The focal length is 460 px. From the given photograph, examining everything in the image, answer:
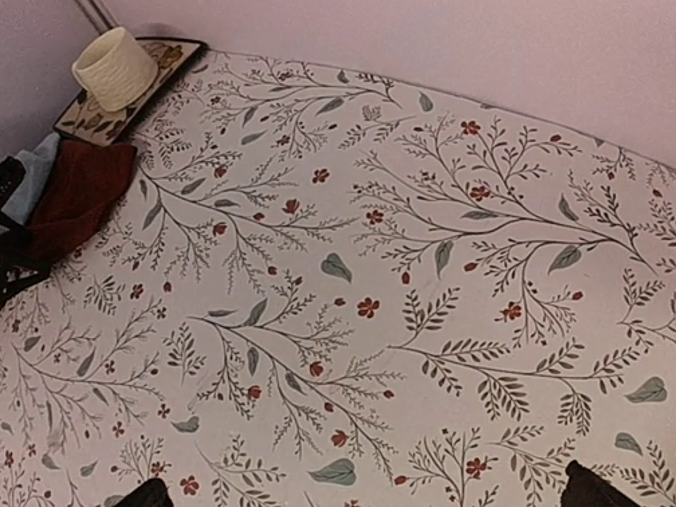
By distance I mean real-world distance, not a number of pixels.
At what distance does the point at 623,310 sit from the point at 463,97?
10.00 inches

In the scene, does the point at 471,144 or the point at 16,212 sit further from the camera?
the point at 16,212

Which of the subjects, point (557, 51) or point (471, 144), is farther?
point (471, 144)

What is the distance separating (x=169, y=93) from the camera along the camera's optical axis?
0.58 m

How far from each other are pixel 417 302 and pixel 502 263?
7.1cm

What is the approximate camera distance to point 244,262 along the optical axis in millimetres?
399

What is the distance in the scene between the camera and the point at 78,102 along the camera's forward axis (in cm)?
64.3

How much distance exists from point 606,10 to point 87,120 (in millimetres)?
669

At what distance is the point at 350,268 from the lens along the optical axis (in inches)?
14.37

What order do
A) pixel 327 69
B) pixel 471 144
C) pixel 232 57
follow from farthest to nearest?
pixel 232 57 → pixel 327 69 → pixel 471 144

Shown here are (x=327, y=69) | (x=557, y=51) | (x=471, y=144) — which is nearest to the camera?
(x=557, y=51)

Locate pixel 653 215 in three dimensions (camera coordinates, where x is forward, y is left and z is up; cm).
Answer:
(30.8, -25.5, 3.4)

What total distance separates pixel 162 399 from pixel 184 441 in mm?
45

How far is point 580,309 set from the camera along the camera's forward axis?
0.29m

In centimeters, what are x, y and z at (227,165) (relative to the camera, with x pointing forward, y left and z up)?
(46.8, 11.7, 9.3)

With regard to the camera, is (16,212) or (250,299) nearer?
(250,299)

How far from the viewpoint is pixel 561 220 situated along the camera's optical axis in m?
0.33

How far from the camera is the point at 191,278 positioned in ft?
1.34

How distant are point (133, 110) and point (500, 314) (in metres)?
0.53

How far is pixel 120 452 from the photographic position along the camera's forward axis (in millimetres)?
345

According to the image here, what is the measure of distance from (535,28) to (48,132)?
764mm

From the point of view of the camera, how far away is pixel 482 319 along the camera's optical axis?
31.4 centimetres

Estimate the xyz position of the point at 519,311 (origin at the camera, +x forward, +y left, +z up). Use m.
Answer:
(0.308, -0.130, -0.041)
